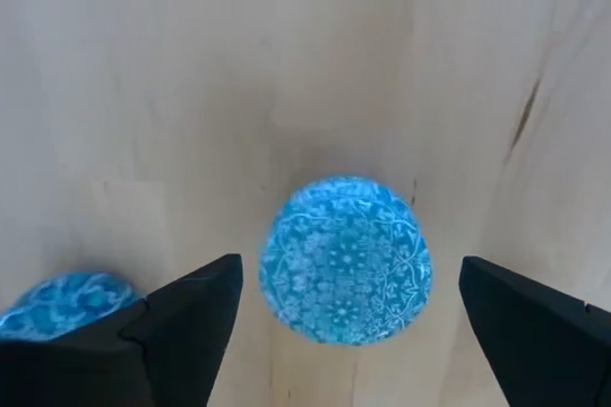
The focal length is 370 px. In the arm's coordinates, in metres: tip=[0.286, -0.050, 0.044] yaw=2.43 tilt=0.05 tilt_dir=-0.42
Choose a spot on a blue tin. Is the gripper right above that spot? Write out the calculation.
Blue tin: pixel (346, 259)
Spot straight below the gripper: (349, 270)
Gap right in the picture ≈ 0.000 m
Gap up in the picture ≈ 0.004 m
Picture right, in the arm's axes = (cos(yaw), sin(yaw)) = (cos(2.43), sin(2.43)) = (-0.757, 0.653)
Picture up, in the arm's axes = (-sin(yaw), cos(yaw)) = (-0.653, -0.757)
Move = gap right × picture right + gap up × picture up = 0.000 × (-0.757, 0.653) + 0.004 × (-0.653, -0.757) = (-0.003, -0.003) m
Goal = tip + move = (0.286, -0.050) + (-0.003, -0.003) = (0.283, -0.053) m
Distance to move = √((-0.003)² + (-0.003)²) = 0.004 m
Lined up (within 0.02 m)? 0.004 < 0.02, so yes
